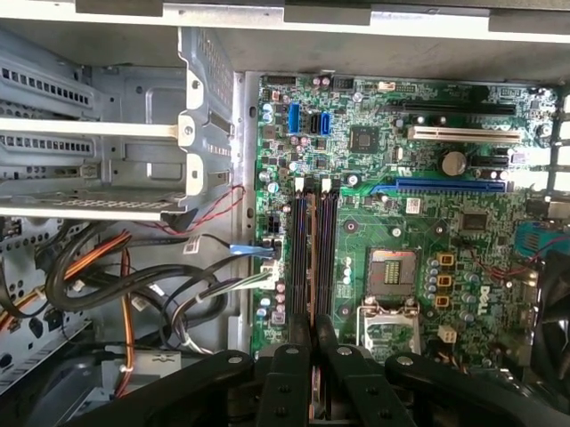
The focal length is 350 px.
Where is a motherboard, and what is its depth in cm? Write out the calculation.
Location: (394, 182)
Edges: (257, 214), (532, 229)
Span in the image = √((532 − 257)² + (229 − 214)²) = 275 px
Physical span ≈ 22.9 cm
Distance = focal length × physical span / span in the image = 350 × 22.9 / 275 = 29.1 cm
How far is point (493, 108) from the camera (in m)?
0.274
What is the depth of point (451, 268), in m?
0.302
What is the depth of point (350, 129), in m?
0.282
